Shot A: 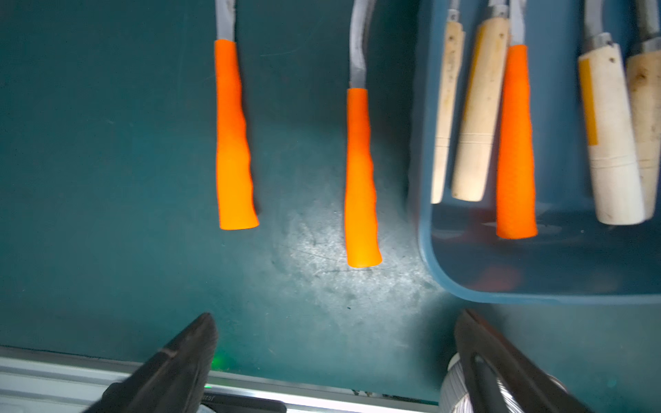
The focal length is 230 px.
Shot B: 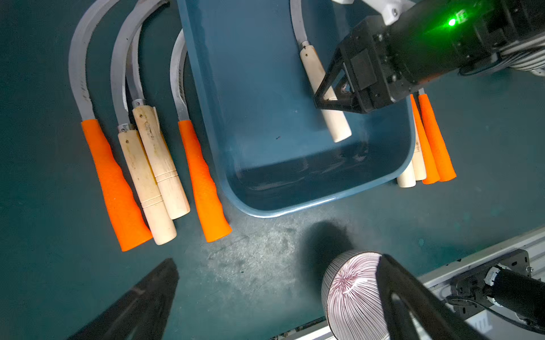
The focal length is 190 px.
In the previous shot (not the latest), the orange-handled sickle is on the right.
